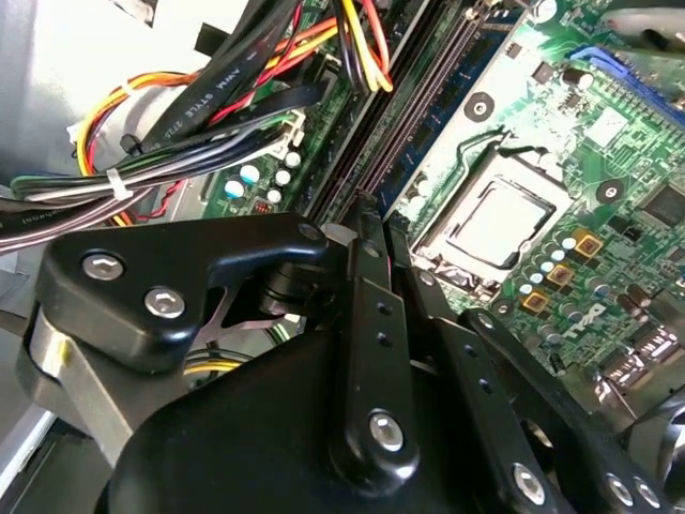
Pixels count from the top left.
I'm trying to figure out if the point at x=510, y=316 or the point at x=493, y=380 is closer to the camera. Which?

The point at x=493, y=380

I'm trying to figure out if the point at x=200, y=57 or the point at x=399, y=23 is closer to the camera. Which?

The point at x=200, y=57

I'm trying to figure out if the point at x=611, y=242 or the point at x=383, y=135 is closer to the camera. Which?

The point at x=383, y=135

